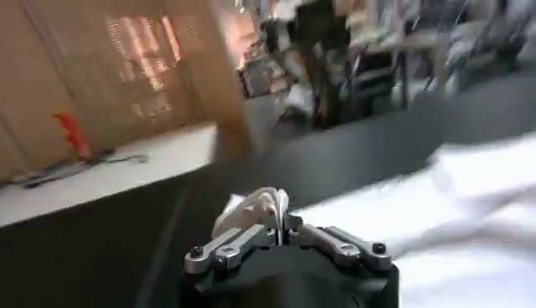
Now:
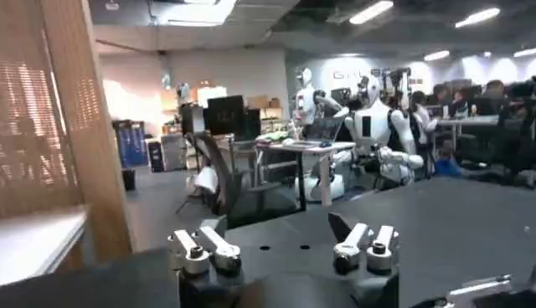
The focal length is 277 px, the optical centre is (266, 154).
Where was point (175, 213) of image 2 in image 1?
[271, 132]
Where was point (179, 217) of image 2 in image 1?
[275, 135]
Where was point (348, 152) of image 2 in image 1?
[470, 42]
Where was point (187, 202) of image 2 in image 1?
[280, 121]
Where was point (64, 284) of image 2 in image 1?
[234, 170]
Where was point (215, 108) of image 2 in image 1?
[304, 16]
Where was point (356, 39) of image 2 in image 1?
out of view
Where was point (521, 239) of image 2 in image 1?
out of view
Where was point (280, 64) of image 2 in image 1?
out of view
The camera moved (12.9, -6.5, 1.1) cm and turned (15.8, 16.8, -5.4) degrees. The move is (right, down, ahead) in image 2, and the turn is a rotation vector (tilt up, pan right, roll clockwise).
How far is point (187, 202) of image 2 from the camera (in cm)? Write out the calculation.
Same point in image 1: (280, 121)
Lens distortion: small
Corrected for the turn = (280, 121) rotated by (-15.8, -16.8, 5.4) degrees = (196, 196)
Parallax in x = 196 - 187 = 9 px, too small to triangulate
Depth ≈ 401.5 cm
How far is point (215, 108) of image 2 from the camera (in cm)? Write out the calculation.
Same point in image 1: (304, 16)
Lens distortion: small
Corrected for the turn = (304, 16) rotated by (-15.8, -16.8, 5.4) degrees = (230, 102)
Parallax in x = 230 - 215 = 15 px
Pixels from centre = 230 - 266 = -36 px
Depth = (focal length * move right - pixels from centre * move ahead) / parallax = (277 * 12.9 - (-36) * 1.1) / 15 = (3573.3 - (-39.6)) / 15 = 3612.9 / 15 = 240.9 cm
